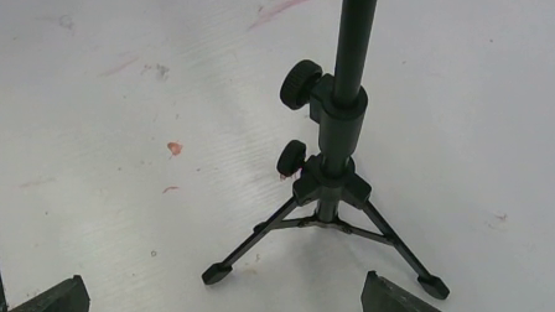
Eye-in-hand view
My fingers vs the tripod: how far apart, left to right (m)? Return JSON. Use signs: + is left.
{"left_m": -0.051}
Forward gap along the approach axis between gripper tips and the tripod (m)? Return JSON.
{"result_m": 0.103}
